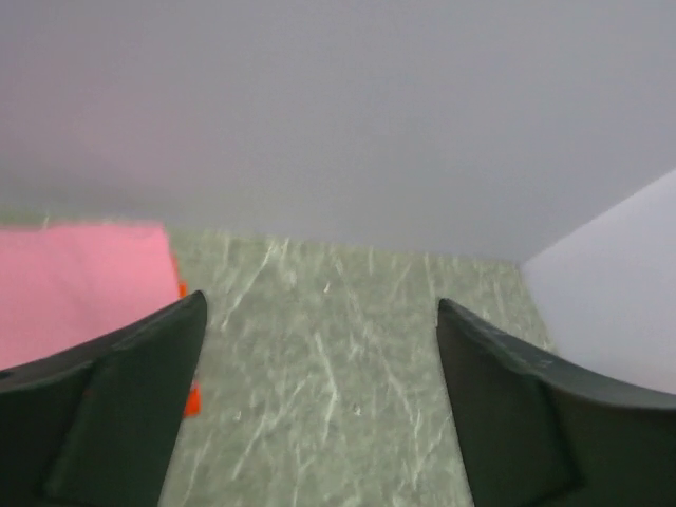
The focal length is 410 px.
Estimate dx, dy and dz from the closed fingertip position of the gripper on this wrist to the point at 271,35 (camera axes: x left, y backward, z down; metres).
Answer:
(0.055, -0.241, -0.228)

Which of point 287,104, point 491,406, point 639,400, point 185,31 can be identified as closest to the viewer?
point 639,400

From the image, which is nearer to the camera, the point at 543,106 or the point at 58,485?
the point at 58,485

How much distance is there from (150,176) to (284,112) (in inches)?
7.32

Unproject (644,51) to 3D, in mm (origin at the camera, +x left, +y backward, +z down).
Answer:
(-392, -520, -260)

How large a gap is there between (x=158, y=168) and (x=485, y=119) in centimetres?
43.3

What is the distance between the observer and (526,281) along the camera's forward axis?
1059 millimetres

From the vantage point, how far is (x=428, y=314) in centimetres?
77.8

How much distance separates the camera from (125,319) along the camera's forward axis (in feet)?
1.473

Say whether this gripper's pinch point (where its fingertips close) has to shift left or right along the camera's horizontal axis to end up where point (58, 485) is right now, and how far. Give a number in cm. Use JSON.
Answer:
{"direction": "left", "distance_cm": 4.5}

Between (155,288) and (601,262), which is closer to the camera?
(155,288)

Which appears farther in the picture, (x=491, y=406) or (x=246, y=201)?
(x=246, y=201)

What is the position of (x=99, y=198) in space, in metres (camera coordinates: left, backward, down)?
(0.299, -0.518, -0.073)

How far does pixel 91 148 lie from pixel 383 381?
1.646 ft

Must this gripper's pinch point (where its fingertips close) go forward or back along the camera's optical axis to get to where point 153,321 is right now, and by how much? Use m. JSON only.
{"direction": "back", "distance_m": 0.036}

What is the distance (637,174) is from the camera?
80.5 cm

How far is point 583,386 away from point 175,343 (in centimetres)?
10.4

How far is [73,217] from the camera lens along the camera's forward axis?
0.524 m

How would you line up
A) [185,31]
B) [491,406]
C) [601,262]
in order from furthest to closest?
1. [601,262]
2. [185,31]
3. [491,406]

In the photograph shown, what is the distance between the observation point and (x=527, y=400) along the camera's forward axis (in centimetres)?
7.8

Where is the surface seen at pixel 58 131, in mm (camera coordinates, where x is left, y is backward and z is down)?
(289, -426, -130)

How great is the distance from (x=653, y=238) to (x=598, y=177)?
7.84 inches

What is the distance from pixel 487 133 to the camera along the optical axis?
590mm

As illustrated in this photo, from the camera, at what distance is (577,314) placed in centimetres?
95.4

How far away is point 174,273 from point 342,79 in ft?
0.989

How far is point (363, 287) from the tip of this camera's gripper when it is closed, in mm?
581

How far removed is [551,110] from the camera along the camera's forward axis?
578mm
